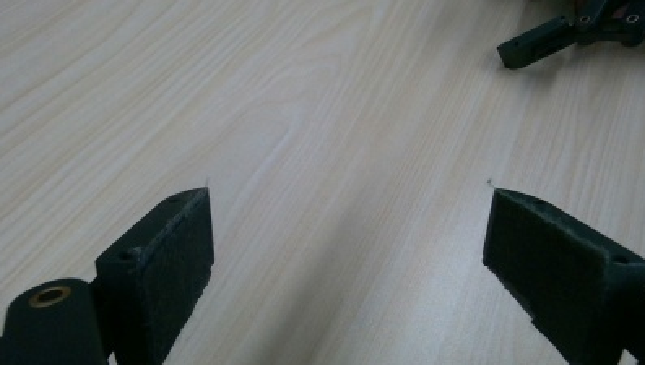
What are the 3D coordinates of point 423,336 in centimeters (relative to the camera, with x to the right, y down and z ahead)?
(4.7, 7.2, 16.4)

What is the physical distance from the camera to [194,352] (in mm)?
149

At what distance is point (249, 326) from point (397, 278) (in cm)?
7.4

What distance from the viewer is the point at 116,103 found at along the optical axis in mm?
201

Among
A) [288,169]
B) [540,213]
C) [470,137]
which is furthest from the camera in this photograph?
[470,137]

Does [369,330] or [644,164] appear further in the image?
[644,164]

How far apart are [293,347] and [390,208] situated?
8.6 cm

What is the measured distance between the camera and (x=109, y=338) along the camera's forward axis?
2.52 inches

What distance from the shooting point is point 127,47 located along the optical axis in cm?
22.1

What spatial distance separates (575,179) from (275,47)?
0.207m

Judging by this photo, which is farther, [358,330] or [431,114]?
[431,114]

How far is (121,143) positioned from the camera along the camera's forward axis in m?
0.190

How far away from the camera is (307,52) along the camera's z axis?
237mm

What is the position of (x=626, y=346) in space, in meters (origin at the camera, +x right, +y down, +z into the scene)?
(0.056, 0.030, 0.065)

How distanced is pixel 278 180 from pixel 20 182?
0.427 ft

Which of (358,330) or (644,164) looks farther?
(644,164)

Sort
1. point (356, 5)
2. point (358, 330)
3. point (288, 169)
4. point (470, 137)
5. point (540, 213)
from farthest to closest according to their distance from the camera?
point (356, 5) → point (470, 137) → point (288, 169) → point (358, 330) → point (540, 213)

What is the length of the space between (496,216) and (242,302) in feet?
0.384

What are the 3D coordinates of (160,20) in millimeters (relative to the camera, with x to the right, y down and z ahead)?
(-110, -110, 235)

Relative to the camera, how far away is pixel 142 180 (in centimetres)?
18.1

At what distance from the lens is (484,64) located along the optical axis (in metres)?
0.252

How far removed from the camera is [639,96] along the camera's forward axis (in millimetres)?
254

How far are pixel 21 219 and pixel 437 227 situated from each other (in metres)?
0.208
